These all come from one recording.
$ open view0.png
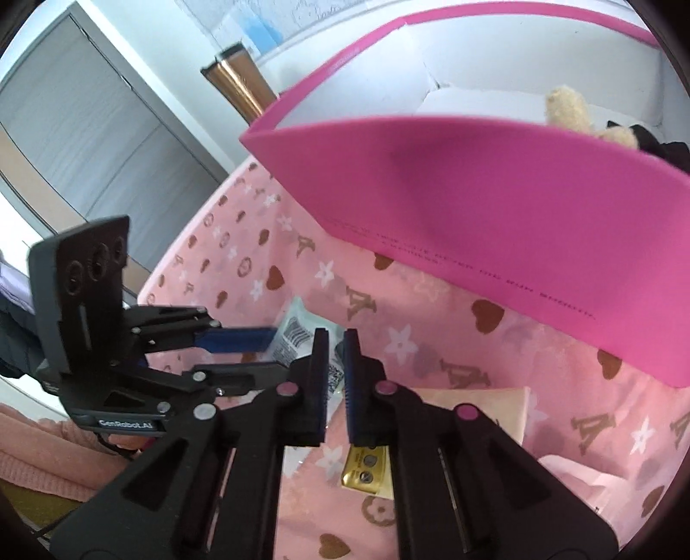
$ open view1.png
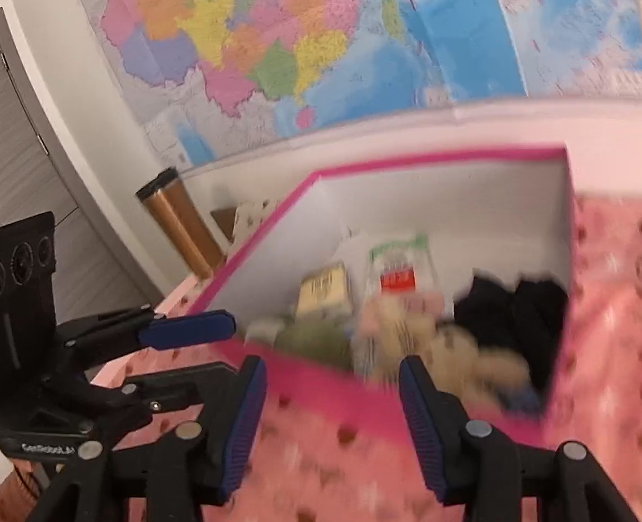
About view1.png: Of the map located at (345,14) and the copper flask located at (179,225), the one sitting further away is the copper flask.
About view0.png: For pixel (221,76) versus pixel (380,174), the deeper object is pixel (221,76).
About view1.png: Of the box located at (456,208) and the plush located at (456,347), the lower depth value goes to the plush.
